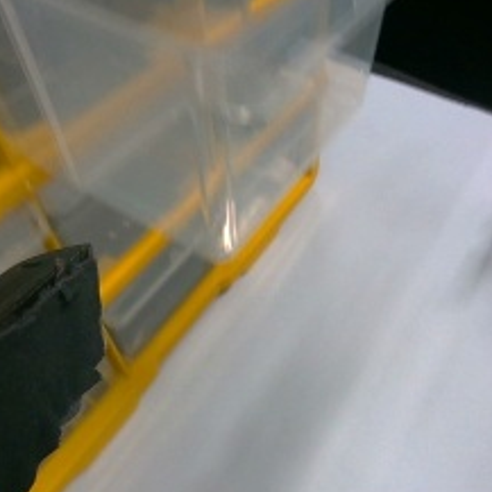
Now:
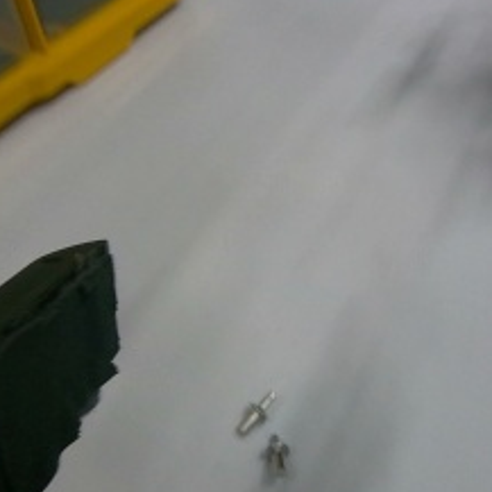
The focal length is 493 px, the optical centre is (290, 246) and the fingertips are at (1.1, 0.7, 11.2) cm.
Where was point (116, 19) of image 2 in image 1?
[275, 219]
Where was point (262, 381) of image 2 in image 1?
out of view
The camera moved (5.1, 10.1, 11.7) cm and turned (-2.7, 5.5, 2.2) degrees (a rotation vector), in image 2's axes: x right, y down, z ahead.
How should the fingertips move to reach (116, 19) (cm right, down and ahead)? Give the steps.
In image 1: (275, 219)
Lens distortion: small
With the camera's turn undone = (275, 219) rotated by (2.7, -5.5, -2.2) degrees = (226, 197)
Shift in y = 197 - 19 = 178 px
Pixels from centre = 197 - 246 = -49 px
Depth = (focal length * move down - pixels from centre * move ahead) / shift = (493 * 10.1 - (-49) * 11.7) / 178 = (4979.3 - (-573.3)) / 178 = 5552.6 / 178 = 31.2 cm
Right of the camera ~ -11.1 cm
Down from the camera ~ -14.5 cm
From the fingertips = (right, down, depth) - fingertips = (-11.1, -14.5, 31.2) - (1.1, 0.7, 11.2) = (-12.2, -15.2, 20.0) cm
Between the fingers? no
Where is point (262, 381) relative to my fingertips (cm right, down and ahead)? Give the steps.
In image 1: out of view, so can't triangulate
Depth ~ 20.0 cm
Right of the camera = (x - centre x) * depth / focal length = (262 - 290) * 20.0 / 493 = -1.1 cm
Down from the camera = (y - centre y) * depth / focal length = (381 - 246) * 20.0 / 493 = 5.5 cm
From the fingertips = (right, down, depth) - fingertips = (-1.1, 5.5, 20.0) - (1.1, 0.7, 11.2) = (-2.2, 4.8, 8.8) cm
Between the fingers? no
